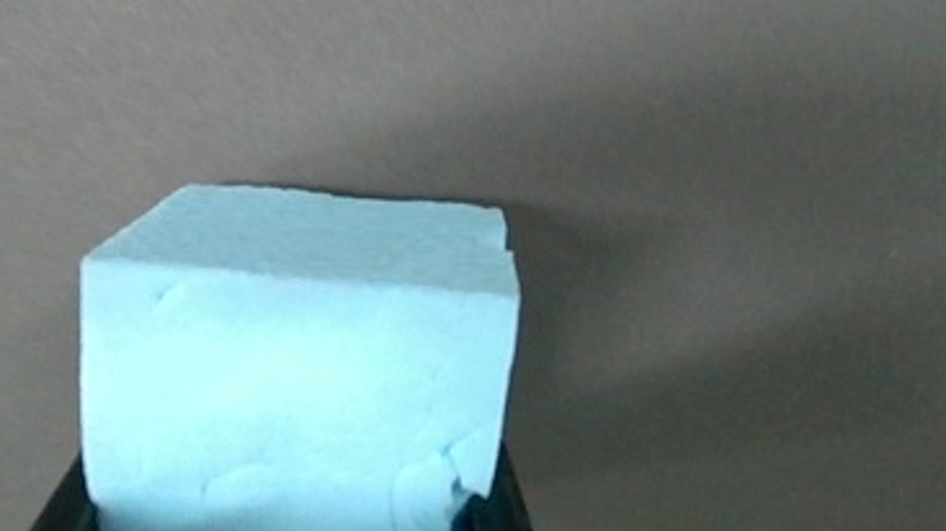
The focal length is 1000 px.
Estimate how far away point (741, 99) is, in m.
0.183
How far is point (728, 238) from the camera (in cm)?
18.6
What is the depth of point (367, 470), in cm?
14.2
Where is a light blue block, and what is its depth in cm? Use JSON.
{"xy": [295, 354], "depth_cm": 13.9}
